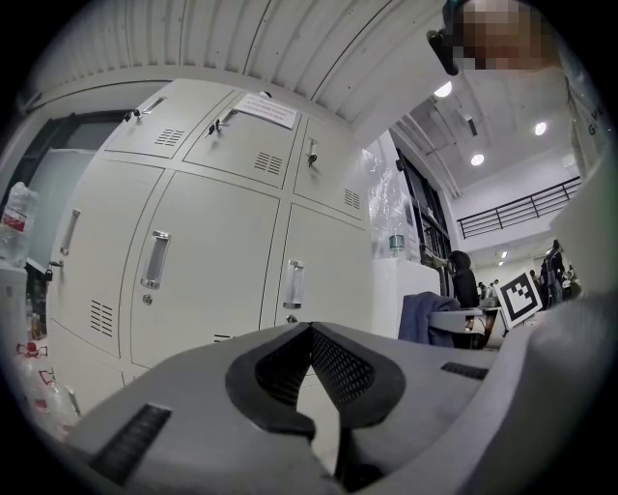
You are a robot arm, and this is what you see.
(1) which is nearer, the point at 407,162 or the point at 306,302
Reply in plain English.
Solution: The nearer one is the point at 306,302.
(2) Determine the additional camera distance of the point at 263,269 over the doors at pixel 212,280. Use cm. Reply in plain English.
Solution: Close to 5 cm.
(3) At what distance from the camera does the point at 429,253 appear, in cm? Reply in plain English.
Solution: Close to 171 cm.
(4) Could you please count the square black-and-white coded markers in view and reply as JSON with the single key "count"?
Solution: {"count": 1}
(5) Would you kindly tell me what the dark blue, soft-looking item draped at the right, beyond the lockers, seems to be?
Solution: A piece of fabric or clothing
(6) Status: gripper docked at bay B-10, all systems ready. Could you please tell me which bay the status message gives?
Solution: Bay B-10
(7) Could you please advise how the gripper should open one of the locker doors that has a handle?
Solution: Make sure it is unlocked, then grip the handle gently and pull the door slowly outward.
